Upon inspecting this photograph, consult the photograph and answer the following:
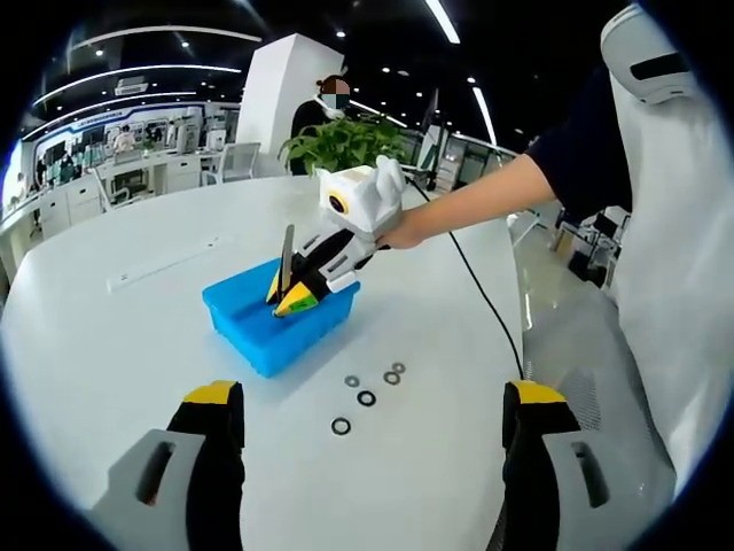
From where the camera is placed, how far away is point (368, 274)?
1.464 ft

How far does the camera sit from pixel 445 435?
0.197 metres

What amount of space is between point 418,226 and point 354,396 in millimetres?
208

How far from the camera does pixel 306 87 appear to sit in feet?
8.322

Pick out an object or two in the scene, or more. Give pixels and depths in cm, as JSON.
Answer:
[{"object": "washers", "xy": [367, 396], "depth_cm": 22.8}, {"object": "container", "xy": [257, 333], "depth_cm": 26.3}]

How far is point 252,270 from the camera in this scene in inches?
11.32

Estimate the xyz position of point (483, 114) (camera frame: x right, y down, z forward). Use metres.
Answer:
(2.269, -3.308, 3.749)

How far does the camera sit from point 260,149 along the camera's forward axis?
270.1cm

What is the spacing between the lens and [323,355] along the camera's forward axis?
0.263m

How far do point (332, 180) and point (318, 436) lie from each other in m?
0.243

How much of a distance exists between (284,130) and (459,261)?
10.282 feet

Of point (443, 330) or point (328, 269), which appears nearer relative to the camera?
point (328, 269)

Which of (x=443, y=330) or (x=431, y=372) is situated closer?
(x=431, y=372)

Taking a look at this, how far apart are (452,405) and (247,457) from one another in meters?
0.214

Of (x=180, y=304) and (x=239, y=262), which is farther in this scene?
(x=239, y=262)

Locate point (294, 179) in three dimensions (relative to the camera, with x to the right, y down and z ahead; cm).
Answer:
(-40.6, -50.5, 114.9)

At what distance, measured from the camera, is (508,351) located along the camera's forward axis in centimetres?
32.8

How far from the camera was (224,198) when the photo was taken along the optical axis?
0.694 m
